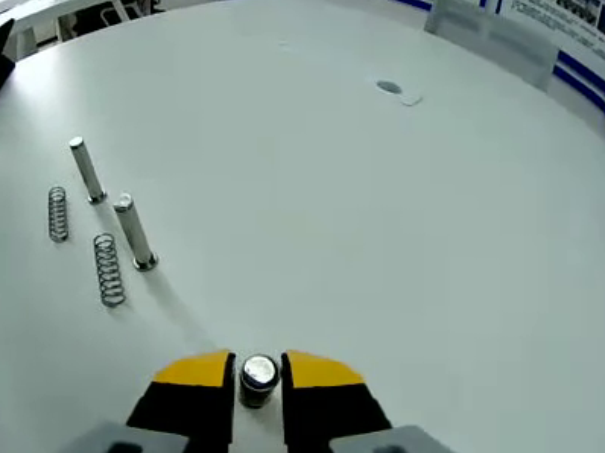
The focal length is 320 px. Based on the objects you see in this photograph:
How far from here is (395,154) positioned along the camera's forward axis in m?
0.312

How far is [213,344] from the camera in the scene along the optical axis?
167mm

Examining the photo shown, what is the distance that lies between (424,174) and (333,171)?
0.311 ft

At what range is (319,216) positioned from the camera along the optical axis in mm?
242

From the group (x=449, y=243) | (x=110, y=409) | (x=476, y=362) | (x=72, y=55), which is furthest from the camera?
(x=72, y=55)

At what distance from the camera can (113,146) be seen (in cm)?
26.9

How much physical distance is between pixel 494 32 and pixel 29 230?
3.561 feet

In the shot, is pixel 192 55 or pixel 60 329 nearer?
pixel 60 329

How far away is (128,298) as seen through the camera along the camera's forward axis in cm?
17.5

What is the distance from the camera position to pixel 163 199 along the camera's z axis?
23.2cm

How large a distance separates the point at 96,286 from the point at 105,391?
7.1 centimetres

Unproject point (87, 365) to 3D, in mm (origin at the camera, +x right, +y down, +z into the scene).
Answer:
(-119, 83, 141)

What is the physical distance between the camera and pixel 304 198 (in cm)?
25.3

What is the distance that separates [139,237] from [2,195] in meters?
0.196

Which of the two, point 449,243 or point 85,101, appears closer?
point 449,243

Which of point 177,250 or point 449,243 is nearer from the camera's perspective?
point 177,250

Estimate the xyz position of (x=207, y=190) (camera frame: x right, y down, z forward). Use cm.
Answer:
(-7.5, -2.8, 24.5)

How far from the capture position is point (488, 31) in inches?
27.15

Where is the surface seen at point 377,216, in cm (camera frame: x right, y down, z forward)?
(6.0, -0.7, 25.0)

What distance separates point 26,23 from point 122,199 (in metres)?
2.132

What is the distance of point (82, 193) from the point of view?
0.223m

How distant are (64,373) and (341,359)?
0.528 ft

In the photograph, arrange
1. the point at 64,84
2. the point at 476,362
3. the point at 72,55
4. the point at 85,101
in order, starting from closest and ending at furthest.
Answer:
the point at 476,362 → the point at 85,101 → the point at 64,84 → the point at 72,55
